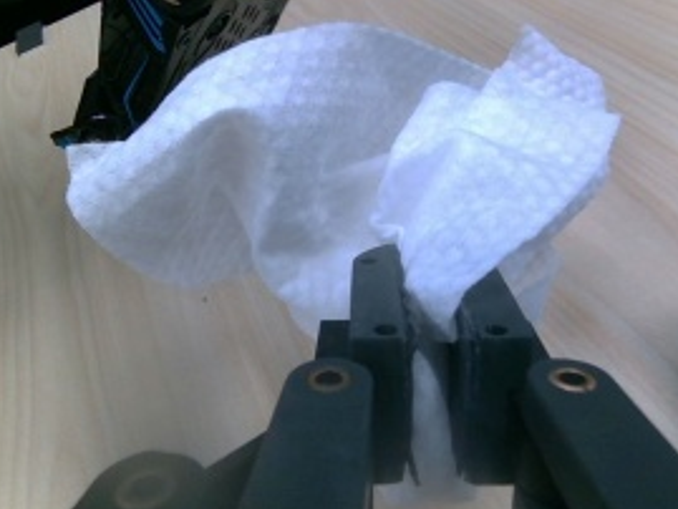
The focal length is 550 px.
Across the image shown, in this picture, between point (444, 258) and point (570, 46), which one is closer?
point (444, 258)

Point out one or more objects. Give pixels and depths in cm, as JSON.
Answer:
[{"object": "crumpled white wipe", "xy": [331, 185], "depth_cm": 11.0}]

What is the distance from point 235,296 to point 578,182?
0.130 m

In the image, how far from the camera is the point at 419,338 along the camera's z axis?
0.296ft

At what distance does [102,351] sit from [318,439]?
0.161 meters

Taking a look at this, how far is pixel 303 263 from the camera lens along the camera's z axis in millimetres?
114

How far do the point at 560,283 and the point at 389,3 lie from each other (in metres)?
0.211

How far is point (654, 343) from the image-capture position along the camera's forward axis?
138 millimetres

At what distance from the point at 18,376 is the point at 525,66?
0.639ft

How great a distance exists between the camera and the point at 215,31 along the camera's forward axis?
0.146 meters

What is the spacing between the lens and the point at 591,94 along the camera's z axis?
0.366ft

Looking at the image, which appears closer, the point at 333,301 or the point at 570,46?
the point at 333,301

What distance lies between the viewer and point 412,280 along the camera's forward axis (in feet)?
0.299

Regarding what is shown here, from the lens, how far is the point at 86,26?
1.376 feet

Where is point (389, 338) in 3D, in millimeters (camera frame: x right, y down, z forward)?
(7, 12, 75)

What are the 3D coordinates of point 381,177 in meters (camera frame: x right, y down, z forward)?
(0.009, -0.015, 0.109)

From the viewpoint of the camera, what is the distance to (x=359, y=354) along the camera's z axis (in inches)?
2.97

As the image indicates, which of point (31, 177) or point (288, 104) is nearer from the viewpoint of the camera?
point (288, 104)
